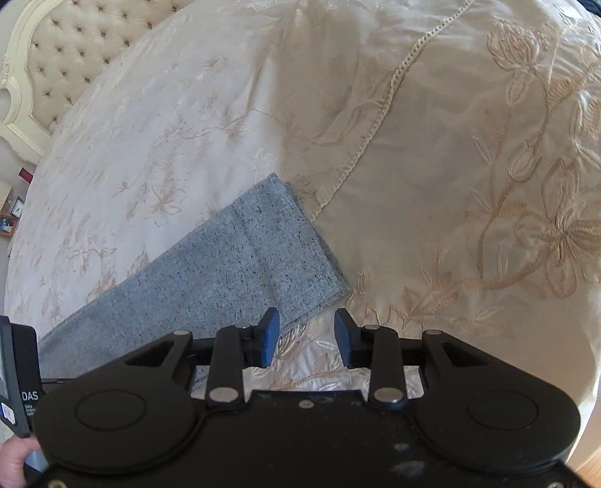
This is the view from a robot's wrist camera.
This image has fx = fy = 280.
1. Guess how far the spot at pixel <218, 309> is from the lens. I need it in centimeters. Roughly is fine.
I'd say 23 centimeters.
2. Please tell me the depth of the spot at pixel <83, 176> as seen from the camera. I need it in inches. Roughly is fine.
Roughly 22 inches.
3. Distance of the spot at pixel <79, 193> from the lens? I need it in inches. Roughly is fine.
Somewhere near 20 inches.
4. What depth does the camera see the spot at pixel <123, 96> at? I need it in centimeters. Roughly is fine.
Roughly 76 centimeters from the viewpoint.
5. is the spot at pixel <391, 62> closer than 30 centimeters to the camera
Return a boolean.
true
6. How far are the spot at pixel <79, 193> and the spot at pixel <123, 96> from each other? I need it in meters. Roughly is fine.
It's about 0.50 meters.
